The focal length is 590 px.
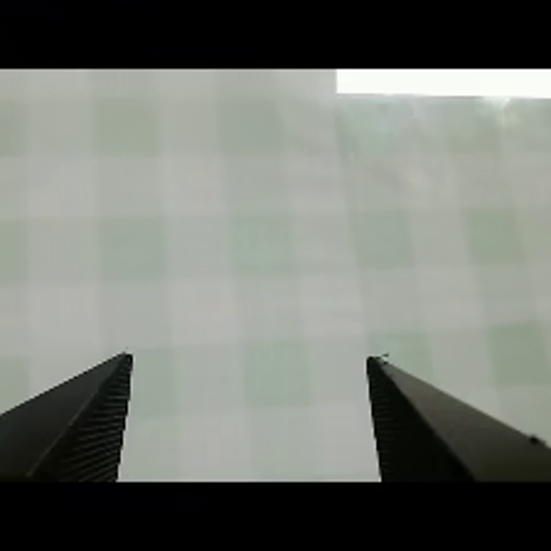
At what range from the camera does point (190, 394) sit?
0.33 m

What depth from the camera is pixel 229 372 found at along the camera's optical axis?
1.113ft

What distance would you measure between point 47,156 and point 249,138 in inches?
4.87

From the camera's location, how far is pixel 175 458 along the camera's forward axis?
32.2 cm

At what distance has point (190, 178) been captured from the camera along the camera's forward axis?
364mm

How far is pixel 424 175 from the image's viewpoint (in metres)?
0.39

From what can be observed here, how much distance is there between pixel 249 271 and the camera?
356mm

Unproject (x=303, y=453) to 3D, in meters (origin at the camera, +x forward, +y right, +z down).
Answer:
(0.335, 0.027, 0.096)

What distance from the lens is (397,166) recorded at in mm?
392

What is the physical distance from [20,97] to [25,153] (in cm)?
3.8

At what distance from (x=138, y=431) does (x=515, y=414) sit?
8.95 inches

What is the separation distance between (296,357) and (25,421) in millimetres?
268

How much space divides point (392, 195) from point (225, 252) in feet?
0.39

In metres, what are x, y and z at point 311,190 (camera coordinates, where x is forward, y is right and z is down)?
(0.376, 0.035, -0.060)

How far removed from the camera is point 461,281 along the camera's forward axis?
0.38 meters

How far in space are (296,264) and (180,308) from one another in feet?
0.25

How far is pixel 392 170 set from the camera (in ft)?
1.28

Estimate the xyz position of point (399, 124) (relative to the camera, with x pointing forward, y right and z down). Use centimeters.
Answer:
(40.0, 9.7, -10.9)
